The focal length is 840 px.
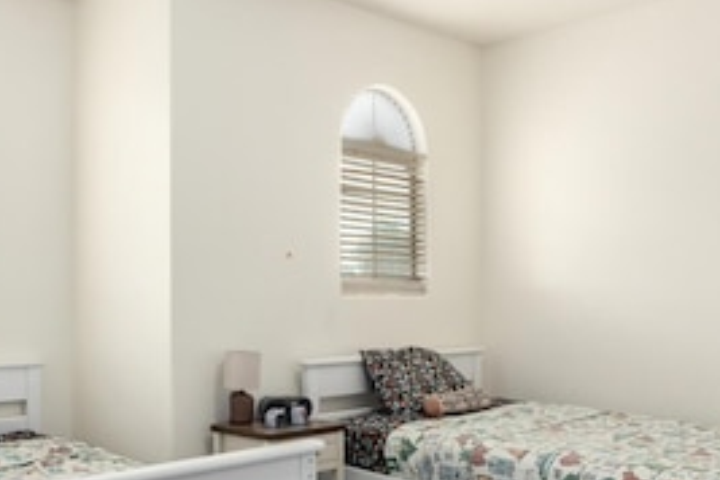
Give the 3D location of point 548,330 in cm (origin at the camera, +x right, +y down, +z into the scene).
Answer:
(111, 55, 515)

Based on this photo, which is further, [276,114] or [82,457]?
[276,114]

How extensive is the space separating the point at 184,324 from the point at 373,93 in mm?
1976

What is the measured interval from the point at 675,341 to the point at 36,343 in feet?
11.1

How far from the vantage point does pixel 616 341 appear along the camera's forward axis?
16.0ft

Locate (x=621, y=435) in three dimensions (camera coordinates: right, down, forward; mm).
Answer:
(1154, 886, 3866)

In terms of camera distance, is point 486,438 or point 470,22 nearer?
point 486,438

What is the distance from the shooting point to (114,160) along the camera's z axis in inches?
162

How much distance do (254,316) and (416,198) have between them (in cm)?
150

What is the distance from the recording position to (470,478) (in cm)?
358

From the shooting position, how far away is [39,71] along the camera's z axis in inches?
169

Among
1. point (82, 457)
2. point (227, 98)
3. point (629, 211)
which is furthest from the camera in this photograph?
point (629, 211)

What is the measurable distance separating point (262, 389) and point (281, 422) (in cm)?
36

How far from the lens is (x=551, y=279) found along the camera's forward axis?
5.17 meters

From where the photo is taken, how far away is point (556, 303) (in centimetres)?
514

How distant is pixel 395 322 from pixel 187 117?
178 cm

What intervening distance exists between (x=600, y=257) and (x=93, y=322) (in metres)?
2.86

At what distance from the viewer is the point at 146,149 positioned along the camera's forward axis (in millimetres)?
3936

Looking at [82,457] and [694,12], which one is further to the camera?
[694,12]

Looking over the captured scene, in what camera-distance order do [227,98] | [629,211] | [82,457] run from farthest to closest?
[629,211] > [227,98] > [82,457]

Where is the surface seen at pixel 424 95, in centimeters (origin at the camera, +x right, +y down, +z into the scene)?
(37, -87, 523)

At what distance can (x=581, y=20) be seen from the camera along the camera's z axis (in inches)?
202

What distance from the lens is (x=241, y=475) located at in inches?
100
